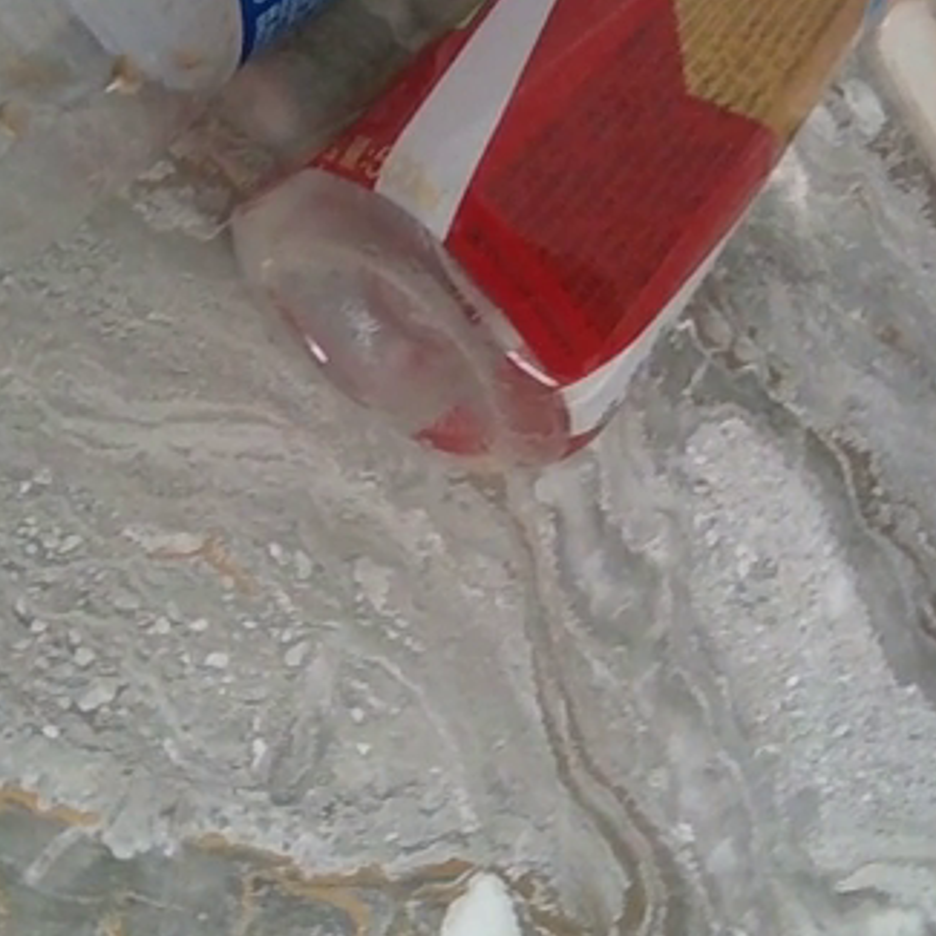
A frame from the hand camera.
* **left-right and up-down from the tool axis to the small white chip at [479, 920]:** right: 1cm, down: 13cm
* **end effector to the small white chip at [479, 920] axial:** 9cm
